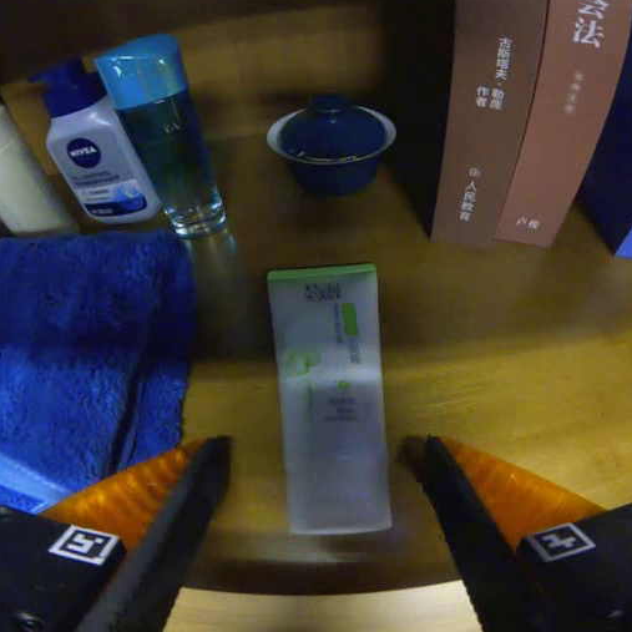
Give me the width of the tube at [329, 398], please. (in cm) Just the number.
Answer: 4.4
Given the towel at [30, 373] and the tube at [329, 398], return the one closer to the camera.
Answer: towel
